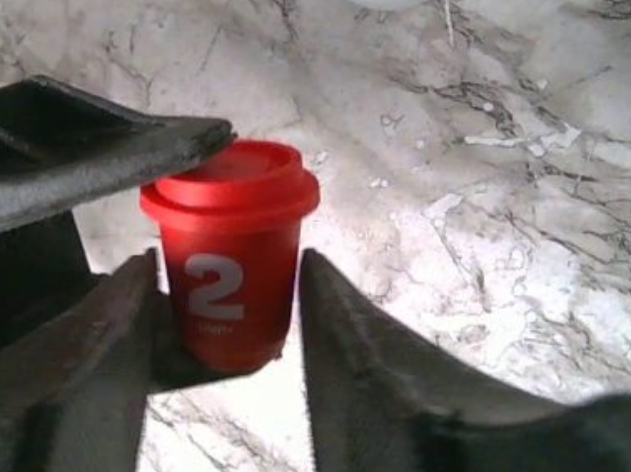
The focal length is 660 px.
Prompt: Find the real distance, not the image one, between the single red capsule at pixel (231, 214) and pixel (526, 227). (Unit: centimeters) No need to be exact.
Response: Approximately 20 cm.

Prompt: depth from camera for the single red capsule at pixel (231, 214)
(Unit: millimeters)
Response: It's roughly 117 mm from the lens.

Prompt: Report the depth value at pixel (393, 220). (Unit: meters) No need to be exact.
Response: Estimated at 0.32 m.

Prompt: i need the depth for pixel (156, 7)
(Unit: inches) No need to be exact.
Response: That's 15 in.

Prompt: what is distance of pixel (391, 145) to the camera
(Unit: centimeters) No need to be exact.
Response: Close to 32 cm.

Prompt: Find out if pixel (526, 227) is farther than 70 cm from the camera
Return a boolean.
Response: False

